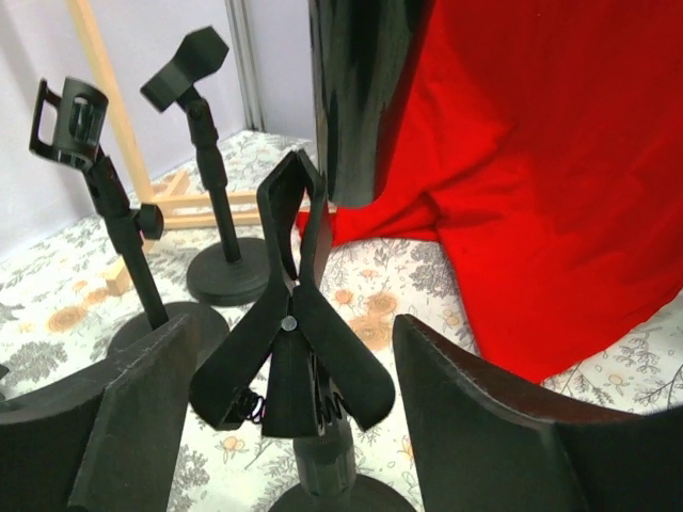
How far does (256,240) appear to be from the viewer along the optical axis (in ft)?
1.73

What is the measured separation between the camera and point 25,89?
21.76 inches

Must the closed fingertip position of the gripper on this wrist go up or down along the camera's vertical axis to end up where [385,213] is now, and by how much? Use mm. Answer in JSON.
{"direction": "up", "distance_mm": 68}

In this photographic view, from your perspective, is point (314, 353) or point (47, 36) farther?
point (47, 36)

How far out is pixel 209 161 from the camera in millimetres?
416

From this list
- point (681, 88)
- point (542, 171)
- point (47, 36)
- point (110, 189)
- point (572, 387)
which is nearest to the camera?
point (110, 189)

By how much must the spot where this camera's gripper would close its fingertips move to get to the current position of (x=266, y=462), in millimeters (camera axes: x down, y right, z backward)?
(126, -39, -170)

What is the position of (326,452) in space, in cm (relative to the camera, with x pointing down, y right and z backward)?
(7.6, -0.6, -17.7)

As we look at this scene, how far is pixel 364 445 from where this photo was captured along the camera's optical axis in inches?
12.91

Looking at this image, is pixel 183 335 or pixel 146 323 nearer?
pixel 183 335

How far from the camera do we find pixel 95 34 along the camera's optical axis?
0.46m

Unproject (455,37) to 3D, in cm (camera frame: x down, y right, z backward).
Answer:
(-23.9, 12.3, -51.3)

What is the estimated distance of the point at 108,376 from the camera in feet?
0.28

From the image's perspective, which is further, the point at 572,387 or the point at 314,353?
the point at 572,387

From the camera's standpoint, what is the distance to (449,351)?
0.358ft

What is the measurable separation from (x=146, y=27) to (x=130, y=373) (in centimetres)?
75.1

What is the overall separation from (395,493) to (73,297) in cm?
39.8

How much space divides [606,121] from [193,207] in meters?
0.46

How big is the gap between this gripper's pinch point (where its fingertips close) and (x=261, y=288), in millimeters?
324

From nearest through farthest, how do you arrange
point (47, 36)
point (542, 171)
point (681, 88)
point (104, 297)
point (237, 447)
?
point (237, 447), point (681, 88), point (104, 297), point (542, 171), point (47, 36)

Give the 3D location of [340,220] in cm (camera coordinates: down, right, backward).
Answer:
(-4.0, -0.2, -52.2)

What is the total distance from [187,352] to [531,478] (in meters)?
0.10

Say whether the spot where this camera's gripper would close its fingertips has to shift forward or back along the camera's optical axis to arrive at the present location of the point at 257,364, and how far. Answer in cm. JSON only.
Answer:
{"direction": "back", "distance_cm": 3.3}

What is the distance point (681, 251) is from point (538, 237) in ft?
0.41

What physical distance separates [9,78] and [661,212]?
71.7 cm

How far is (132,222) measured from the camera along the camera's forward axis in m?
0.32

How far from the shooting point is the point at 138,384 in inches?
3.53
